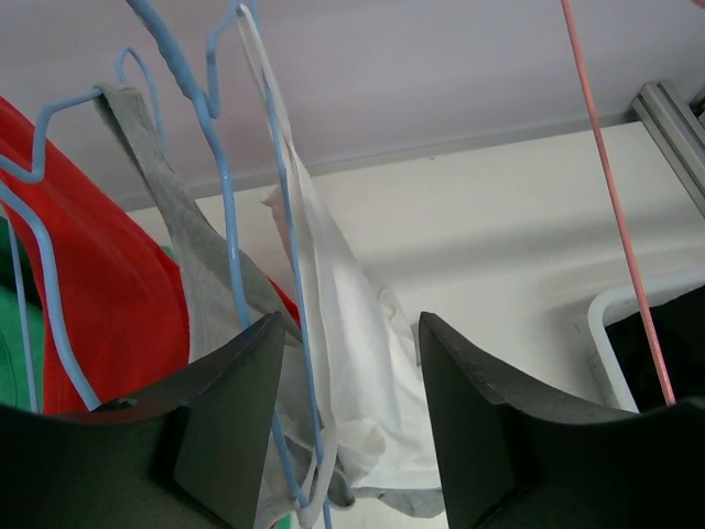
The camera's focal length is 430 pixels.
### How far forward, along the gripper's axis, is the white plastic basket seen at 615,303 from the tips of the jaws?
6.7 in

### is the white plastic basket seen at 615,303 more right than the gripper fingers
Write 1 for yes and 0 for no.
1

